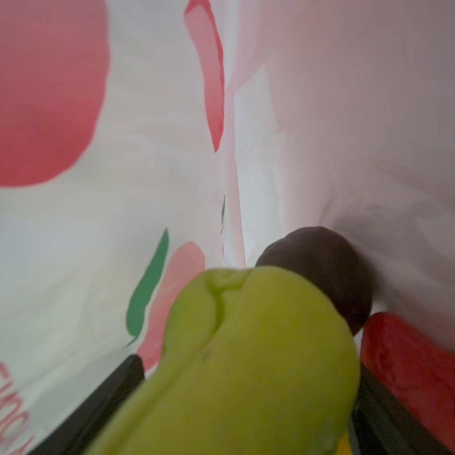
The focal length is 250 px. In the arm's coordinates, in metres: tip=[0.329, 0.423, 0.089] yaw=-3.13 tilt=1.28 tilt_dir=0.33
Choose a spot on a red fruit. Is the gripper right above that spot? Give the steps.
Red fruit: pixel (441, 386)
Spot straight below the gripper: (406, 306)
Offset right in the picture ≈ 0.028 m
Offset up in the picture ≈ 0.005 m, ignoring height (the point only appears below the landing spot because of the viewpoint)
Picture right, in the arm's axes = (cos(yaw), sin(yaw)) = (cos(-3.13), sin(-3.13)) = (-1.000, -0.012)
Picture up, in the arm's axes = (-sin(yaw), cos(yaw)) = (0.012, -1.000)
Move = offset right * picture right + offset up * picture up = 0.028 * (-1.000, -0.012) + 0.005 * (0.012, -1.000) = (-0.028, -0.005) m
Goal = tip + move = (0.329, 0.423) + (-0.028, -0.005) = (0.301, 0.418) m
Distance to move = sqrt((-0.028)^2 + (-0.005)^2) = 0.028 m
Lined up (within 0.02 m)? 0.028 >= 0.02, so no
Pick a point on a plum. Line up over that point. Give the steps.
Plum: pixel (323, 271)
Spot straight below the gripper: (406, 306)
Offset right in the picture ≈ -0.024 m
Offset up in the picture ≈ 0.004 m
Picture right, in the arm's axes = (cos(yaw), sin(yaw)) = (cos(-3.13), sin(-3.13)) = (-1.000, -0.012)
Picture up, in the arm's axes = (-sin(yaw), cos(yaw)) = (0.012, -1.000)
Move = offset right * picture right + offset up * picture up = -0.024 * (-1.000, -0.012) + 0.004 * (0.012, -1.000) = (0.024, -0.004) m
Goal = tip + move = (0.329, 0.423) + (0.024, -0.004) = (0.353, 0.419) m
Distance to move = sqrt(0.024^2 + (-0.004)^2) = 0.024 m
Already lined up (within 0.02 m)? 0.024 >= 0.02, so no
